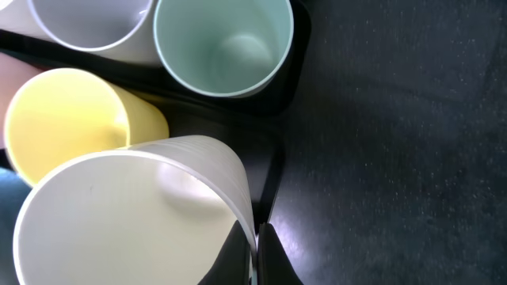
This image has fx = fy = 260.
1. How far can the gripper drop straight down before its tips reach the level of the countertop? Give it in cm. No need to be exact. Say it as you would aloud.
Twelve centimetres
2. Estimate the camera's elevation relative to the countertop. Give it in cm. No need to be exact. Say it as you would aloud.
Twenty-two centimetres
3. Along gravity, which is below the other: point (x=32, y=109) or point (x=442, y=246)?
Point (x=442, y=246)
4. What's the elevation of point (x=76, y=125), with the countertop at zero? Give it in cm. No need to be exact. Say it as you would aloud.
Five centimetres
